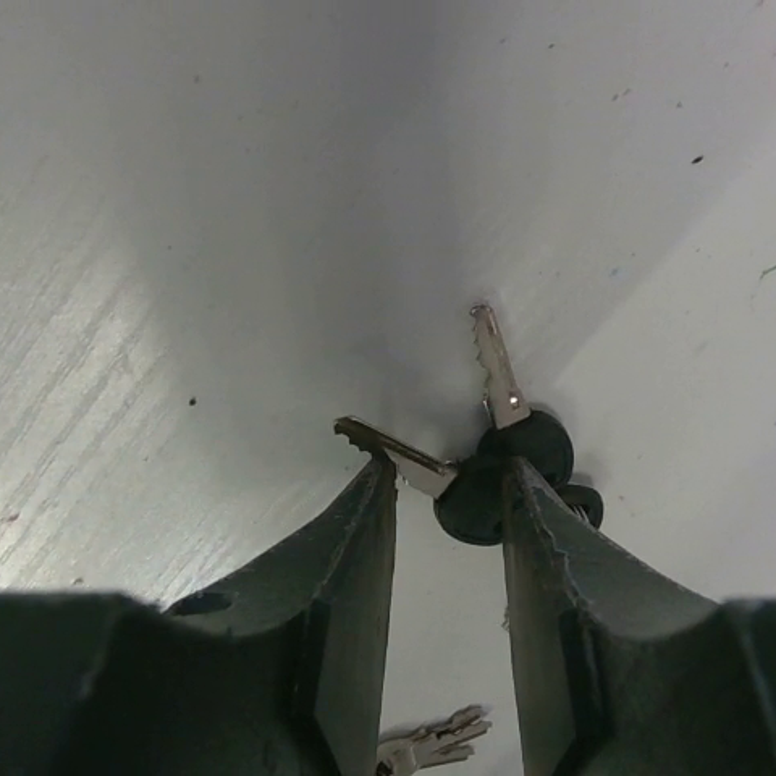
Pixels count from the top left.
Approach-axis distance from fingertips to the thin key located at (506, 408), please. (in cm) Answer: 1
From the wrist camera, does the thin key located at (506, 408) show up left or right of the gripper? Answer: right
